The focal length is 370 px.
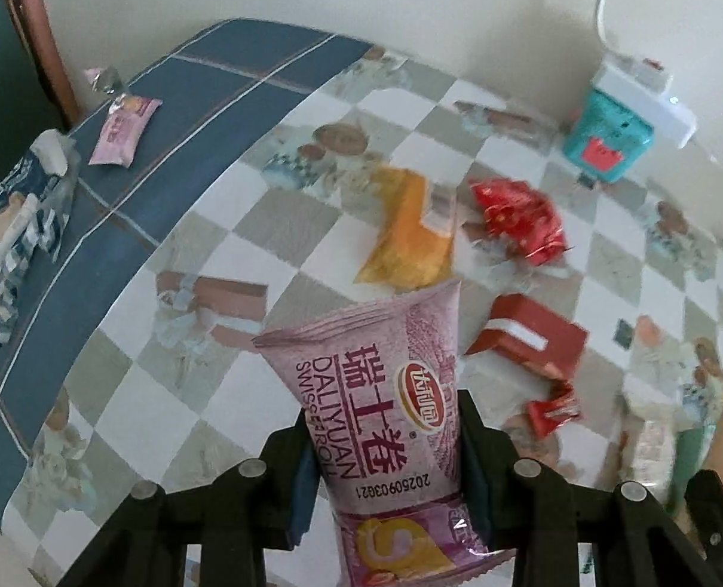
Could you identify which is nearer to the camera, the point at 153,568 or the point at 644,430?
the point at 153,568

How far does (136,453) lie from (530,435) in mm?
263

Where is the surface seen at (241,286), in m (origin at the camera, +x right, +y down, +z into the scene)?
(-0.084, -0.005, 0.248)

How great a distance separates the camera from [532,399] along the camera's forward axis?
223 millimetres

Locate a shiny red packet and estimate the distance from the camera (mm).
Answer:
[518,218], 255 mm

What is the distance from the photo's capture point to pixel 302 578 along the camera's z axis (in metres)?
0.169

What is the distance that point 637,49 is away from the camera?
0.228 meters

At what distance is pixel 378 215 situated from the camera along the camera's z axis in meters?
0.279

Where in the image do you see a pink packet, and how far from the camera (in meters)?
(121,132), 0.278 meters

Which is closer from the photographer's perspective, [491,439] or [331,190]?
[491,439]

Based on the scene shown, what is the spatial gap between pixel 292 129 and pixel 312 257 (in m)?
0.144

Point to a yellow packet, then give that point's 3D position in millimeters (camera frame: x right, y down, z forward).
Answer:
(411, 230), at (31, -39, 225)

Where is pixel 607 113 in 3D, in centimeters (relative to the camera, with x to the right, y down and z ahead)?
(22.7, -17.3, 25.7)

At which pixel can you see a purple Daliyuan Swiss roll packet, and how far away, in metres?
[387, 415], 0.089 metres

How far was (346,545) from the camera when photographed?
8.6 cm

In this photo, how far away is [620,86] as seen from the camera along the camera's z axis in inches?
9.36

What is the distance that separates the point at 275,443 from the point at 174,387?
0.164 m

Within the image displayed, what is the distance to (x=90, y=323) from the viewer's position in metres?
0.228

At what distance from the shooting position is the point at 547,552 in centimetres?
4.7

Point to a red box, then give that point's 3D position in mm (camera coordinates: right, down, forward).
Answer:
(530, 338), at (108, 28, 216)

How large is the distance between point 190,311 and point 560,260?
290 millimetres

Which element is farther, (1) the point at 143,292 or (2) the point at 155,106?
(2) the point at 155,106

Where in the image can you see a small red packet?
[551,409]
